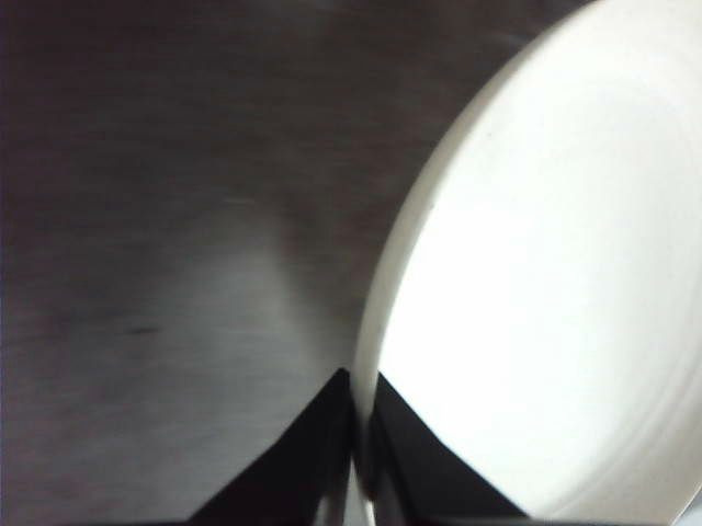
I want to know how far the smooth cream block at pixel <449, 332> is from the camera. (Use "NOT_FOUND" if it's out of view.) NOT_FOUND
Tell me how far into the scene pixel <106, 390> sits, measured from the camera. In camera coordinates, pixel <106, 390> has a depth of 0.158 meters.
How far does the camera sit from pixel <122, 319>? Looking through the camera, pixel <122, 319> is about 0.154 meters away.
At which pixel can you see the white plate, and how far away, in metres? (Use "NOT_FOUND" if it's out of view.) <548, 285>, 0.167 meters
